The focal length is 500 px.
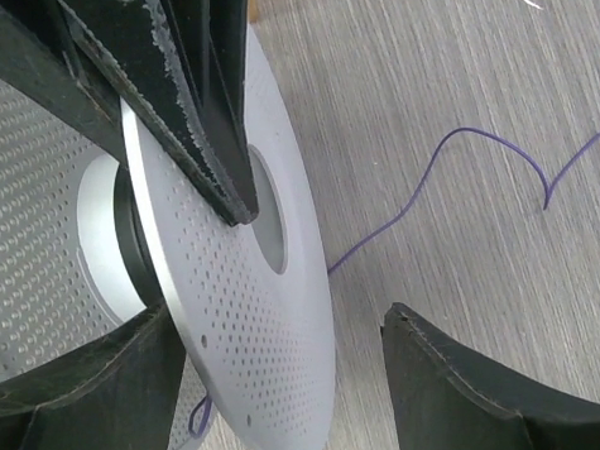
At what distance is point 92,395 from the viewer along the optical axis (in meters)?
0.078

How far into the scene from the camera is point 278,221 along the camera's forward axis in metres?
0.224

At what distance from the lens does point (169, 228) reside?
11.4 centimetres

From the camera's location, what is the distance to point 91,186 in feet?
0.599

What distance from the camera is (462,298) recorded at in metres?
0.307

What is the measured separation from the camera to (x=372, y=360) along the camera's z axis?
304 millimetres

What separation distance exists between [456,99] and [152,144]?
0.837 feet

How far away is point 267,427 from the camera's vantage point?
142 mm

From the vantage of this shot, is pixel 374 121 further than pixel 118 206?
Yes

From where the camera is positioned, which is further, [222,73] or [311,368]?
[311,368]

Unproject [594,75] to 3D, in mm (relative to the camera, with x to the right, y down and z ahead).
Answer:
(189, -96, 323)

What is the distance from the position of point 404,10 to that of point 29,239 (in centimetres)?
27.6

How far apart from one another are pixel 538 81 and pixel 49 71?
1.011 ft

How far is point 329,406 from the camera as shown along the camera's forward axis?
0.707 ft

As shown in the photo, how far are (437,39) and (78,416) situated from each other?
1.052 ft

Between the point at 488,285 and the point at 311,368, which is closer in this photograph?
the point at 311,368

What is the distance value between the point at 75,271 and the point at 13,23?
0.326 ft

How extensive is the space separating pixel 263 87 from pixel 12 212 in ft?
0.402

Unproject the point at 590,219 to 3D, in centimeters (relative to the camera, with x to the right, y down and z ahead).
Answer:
(18.2, -0.3, 31.1)

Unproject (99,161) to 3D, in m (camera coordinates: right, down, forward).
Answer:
(-0.078, -0.025, 0.192)

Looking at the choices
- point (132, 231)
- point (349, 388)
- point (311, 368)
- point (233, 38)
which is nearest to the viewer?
point (233, 38)

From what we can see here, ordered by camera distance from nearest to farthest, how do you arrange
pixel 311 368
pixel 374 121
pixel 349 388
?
pixel 311 368 → pixel 349 388 → pixel 374 121

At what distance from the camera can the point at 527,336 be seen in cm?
30.3
